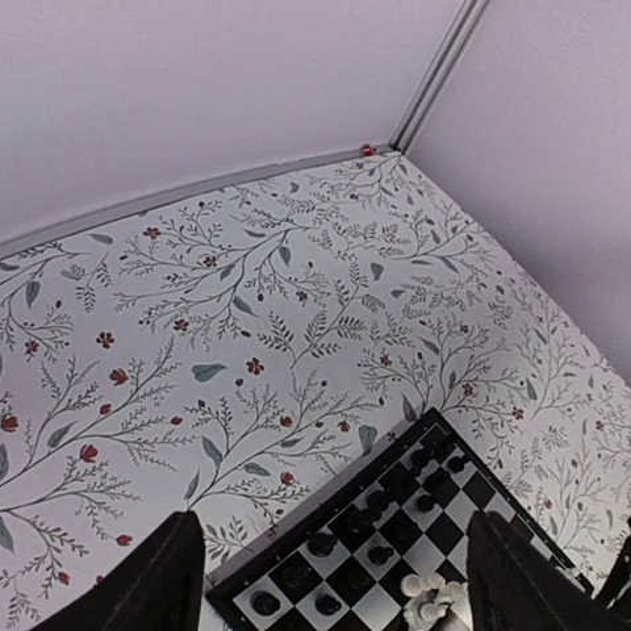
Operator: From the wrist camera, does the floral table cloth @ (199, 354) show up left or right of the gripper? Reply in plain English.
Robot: My answer: left.
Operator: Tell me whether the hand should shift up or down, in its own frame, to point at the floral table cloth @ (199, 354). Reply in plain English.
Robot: You'd move down.
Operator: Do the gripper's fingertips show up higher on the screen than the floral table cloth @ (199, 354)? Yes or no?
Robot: No.
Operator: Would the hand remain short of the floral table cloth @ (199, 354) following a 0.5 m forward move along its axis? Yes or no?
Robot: No
